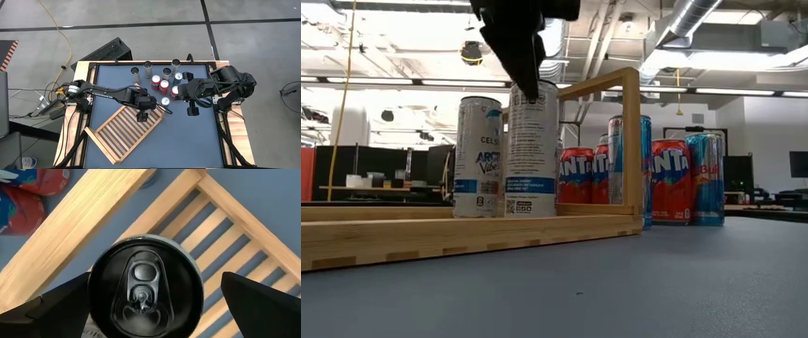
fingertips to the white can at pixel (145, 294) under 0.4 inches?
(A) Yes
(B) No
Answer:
B
